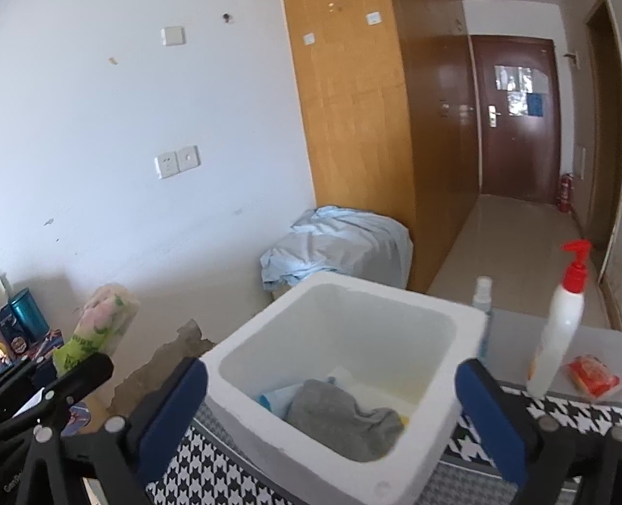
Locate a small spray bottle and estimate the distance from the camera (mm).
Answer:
[482, 294], 298 mm

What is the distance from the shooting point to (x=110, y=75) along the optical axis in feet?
2.33

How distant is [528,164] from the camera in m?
2.69

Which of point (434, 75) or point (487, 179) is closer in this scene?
point (434, 75)

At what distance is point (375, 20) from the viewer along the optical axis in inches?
39.37

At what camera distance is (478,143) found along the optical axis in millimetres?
2922

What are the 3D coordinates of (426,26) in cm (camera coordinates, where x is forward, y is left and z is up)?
(126.3, -62.8, 132.9)

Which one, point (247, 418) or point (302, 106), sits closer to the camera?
point (247, 418)

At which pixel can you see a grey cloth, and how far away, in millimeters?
(345, 418), 234 millimeters

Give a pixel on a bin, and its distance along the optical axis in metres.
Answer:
(340, 245), 1.287 metres

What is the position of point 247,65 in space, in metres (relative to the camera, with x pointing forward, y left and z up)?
(1.141, 0.299, 0.852)

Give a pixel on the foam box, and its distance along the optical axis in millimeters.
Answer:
(423, 455), 117 millimeters

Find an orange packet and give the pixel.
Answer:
[593, 375]

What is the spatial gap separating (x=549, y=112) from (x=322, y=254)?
319.8cm

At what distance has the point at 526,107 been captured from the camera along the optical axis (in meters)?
2.41

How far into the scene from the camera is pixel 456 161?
2010mm

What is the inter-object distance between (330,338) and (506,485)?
0.25 m

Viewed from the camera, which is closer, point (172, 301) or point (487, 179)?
point (172, 301)

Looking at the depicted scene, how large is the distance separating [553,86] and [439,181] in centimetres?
240.9

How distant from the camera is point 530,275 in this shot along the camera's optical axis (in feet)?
5.32

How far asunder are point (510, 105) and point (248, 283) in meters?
3.34

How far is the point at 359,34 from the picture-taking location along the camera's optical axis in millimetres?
1076
